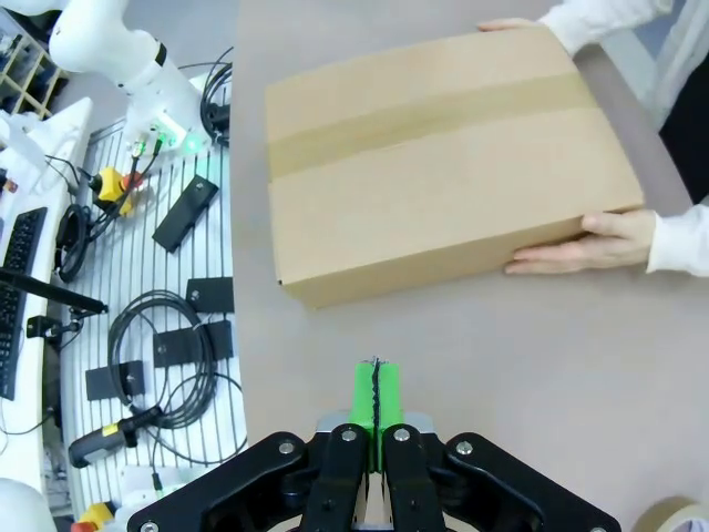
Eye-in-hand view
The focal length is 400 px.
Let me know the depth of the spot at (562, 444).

The depth is 34.3 cm.

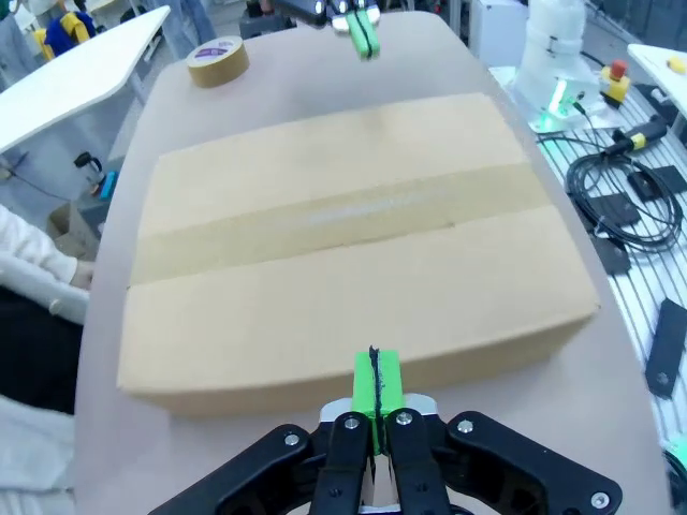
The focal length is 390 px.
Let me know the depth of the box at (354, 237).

The depth is 28.3 cm.

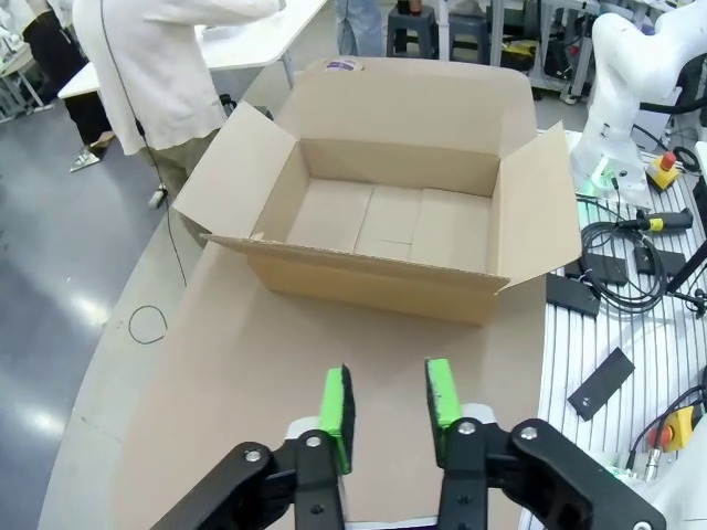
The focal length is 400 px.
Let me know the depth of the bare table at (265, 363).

The depth is 58.5 cm.

